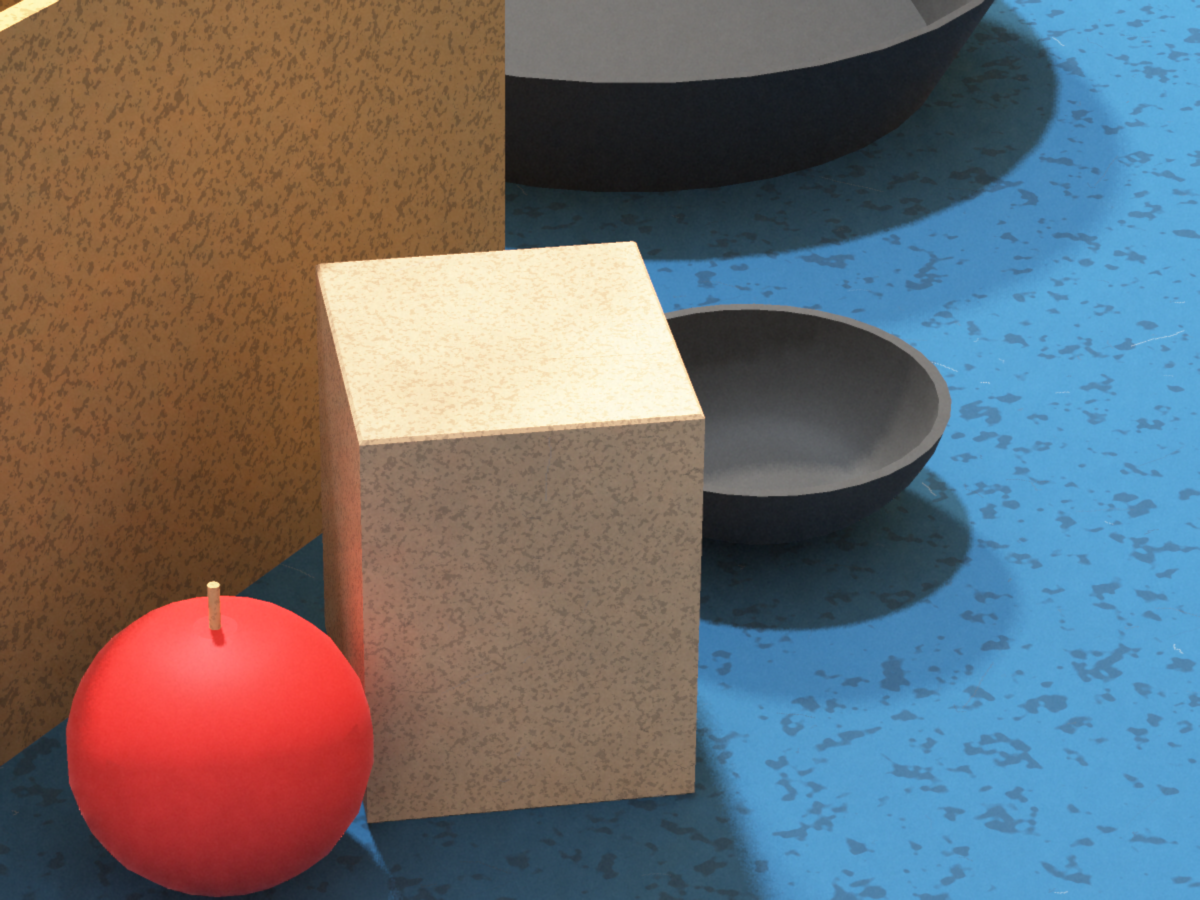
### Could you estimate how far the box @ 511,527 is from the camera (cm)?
About 84.2 cm

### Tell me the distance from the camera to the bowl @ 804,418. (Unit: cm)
About 101.3 cm

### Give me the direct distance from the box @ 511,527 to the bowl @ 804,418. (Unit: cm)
About 18.6 cm

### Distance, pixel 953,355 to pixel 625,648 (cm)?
About 22.2 cm

